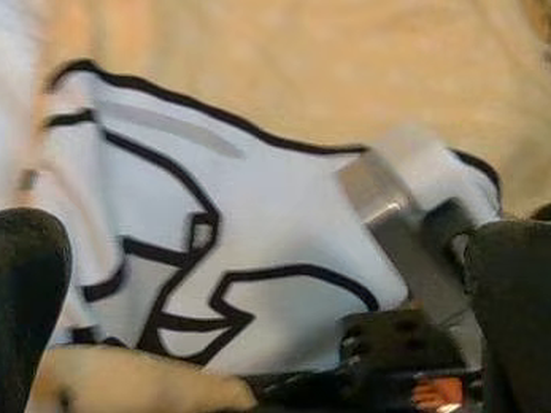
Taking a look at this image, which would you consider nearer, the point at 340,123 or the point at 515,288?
the point at 515,288

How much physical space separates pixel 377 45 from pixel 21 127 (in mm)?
195

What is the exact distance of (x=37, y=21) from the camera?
0.27m

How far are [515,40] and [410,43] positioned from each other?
0.08 meters

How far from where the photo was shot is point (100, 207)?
0.26 meters

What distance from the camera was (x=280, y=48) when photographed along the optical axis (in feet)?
1.05

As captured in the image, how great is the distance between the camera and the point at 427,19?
37.2 cm

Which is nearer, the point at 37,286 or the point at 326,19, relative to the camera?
the point at 37,286

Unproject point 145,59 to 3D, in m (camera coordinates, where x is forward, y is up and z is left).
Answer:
(0.287, 0.066, 0.059)

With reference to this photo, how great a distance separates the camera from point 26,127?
25.1 cm

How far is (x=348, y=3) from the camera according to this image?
1.148 ft

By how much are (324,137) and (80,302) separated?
0.15 m

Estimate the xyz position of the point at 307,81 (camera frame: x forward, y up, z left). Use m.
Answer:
(0.327, 0.062, -0.015)

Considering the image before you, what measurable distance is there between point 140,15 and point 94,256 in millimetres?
113

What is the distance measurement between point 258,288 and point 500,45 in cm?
21.5

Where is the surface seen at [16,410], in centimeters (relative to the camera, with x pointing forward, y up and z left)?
(8.4, -2.7, 3.4)

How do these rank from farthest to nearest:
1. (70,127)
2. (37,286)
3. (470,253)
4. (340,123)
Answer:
(340,123)
(70,127)
(470,253)
(37,286)

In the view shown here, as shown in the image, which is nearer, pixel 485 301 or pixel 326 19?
pixel 485 301

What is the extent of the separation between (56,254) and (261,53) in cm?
23.0

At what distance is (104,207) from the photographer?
0.856ft

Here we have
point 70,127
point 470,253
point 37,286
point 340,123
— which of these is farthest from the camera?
point 340,123

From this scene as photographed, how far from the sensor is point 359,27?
1.149ft

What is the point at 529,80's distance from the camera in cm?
39.8
